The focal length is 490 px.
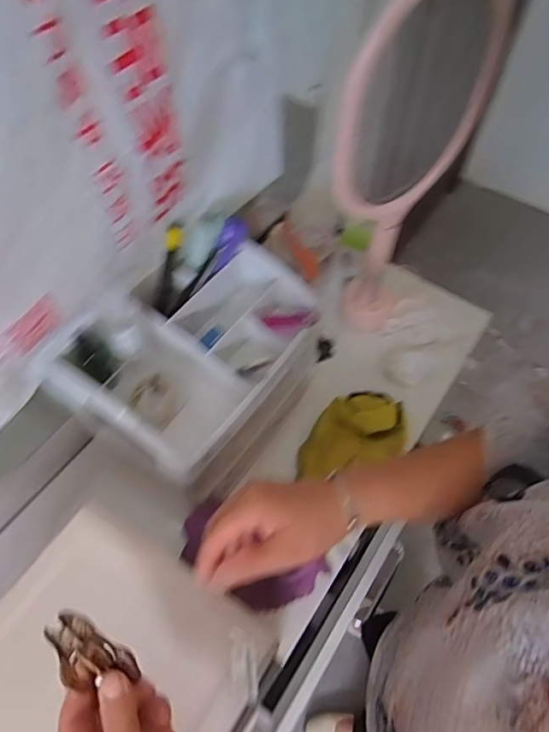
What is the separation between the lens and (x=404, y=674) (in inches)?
13.77

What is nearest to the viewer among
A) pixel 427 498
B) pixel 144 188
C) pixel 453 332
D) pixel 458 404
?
pixel 427 498

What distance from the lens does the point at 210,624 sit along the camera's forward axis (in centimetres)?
44.6

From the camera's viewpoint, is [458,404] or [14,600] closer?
[14,600]

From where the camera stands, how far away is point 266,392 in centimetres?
57.1

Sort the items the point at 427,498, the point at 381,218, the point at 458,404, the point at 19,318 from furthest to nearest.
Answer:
the point at 458,404
the point at 381,218
the point at 19,318
the point at 427,498

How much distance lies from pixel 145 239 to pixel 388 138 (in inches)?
13.95

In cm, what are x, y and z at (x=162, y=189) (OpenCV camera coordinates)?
(-11.9, -18.7, 52.7)

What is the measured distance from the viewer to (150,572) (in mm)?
457

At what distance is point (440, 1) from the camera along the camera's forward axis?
0.504 meters

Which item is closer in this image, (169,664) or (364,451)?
(169,664)

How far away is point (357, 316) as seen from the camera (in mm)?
798

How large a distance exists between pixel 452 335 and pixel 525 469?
1.472ft

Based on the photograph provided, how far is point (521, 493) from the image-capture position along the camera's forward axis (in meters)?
0.356

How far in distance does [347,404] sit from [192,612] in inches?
14.33

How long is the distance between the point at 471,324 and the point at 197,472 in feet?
1.783

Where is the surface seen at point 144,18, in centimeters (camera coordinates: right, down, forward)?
(-10.6, -28.5, 41.3)

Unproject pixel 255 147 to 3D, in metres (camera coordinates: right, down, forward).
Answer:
(-0.025, -0.292, 0.662)

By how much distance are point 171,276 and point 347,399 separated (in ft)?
0.997

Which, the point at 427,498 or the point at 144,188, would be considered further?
the point at 144,188

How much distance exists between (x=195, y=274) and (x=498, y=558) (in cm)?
44.7

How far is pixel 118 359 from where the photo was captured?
1.855ft

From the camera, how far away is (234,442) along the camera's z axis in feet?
2.031
